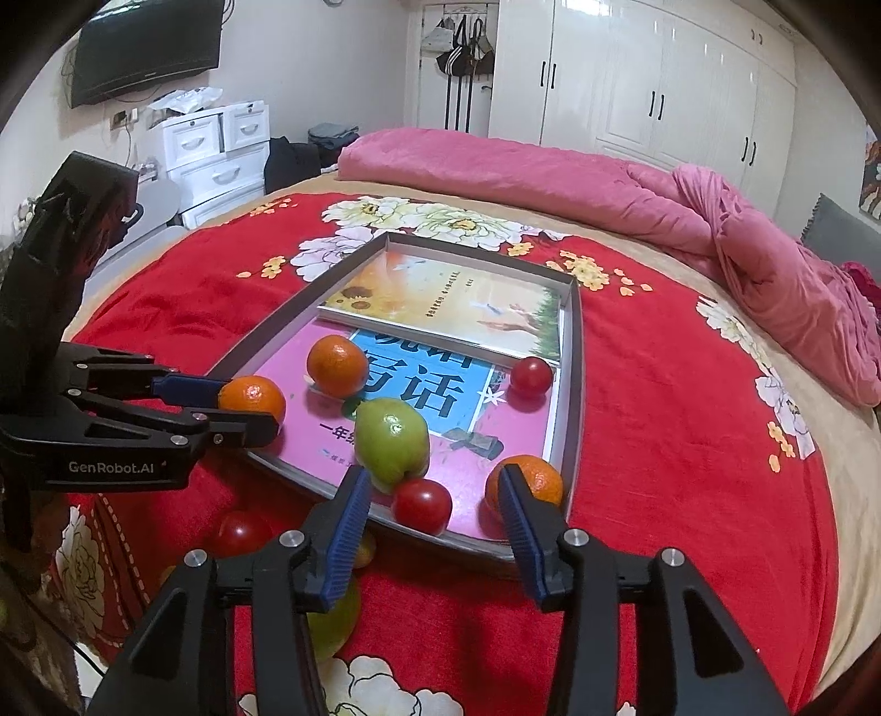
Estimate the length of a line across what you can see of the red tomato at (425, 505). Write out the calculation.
Physical span ≈ 2.8 cm
Edge pixels: (394, 495), (451, 514)
Span in pixels = √((451 - 394)² + (514 - 495)²) = 60 px
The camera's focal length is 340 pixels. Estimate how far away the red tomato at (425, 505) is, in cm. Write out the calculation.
Distance from the camera = focal length × physical span / span in pixels = 340 × 2.8 / 60 = 15.9 cm
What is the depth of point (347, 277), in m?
0.32
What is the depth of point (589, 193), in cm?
56.4
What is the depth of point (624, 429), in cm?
21.3
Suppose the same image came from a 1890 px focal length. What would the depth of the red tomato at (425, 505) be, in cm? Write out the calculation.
Distance from the camera = focal length × physical span / span in pixels = 1890 × 2.8 / 60 = 88.2 cm
